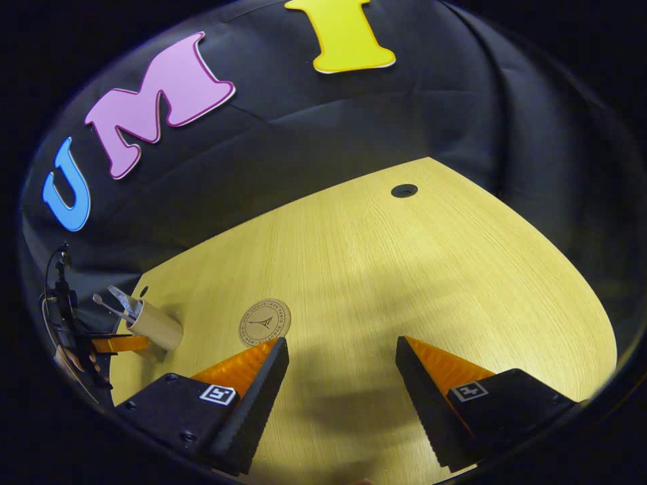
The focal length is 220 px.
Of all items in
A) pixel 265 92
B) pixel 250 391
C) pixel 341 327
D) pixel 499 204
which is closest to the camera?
pixel 250 391

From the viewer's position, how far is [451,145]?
407 mm

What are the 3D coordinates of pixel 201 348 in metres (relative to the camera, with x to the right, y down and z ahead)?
(-0.204, 0.196, 0.276)

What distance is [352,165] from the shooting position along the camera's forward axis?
18.22 inches

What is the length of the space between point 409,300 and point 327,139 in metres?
0.38

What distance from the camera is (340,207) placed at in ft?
1.40

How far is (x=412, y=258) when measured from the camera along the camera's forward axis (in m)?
0.27

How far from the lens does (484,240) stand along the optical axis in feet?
0.77

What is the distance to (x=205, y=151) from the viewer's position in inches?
14.20

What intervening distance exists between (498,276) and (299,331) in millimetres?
256

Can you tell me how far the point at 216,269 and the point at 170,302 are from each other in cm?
16.3

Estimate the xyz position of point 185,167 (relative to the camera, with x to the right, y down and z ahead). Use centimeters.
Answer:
(-29.9, -18.5, 37.2)

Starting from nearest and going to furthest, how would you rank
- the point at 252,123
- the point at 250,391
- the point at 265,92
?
the point at 250,391, the point at 265,92, the point at 252,123

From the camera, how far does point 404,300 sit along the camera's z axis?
0.746 ft

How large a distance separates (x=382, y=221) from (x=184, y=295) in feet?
1.50

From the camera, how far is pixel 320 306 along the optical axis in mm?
267

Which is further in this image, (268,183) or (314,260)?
(268,183)

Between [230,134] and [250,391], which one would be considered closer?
[250,391]

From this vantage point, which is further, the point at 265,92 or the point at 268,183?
the point at 268,183

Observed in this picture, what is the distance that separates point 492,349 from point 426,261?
0.15 meters

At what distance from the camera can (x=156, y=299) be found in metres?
0.45

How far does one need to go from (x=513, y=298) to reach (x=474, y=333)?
66mm

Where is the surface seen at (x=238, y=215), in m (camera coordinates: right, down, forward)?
(-0.221, -0.081, 0.527)
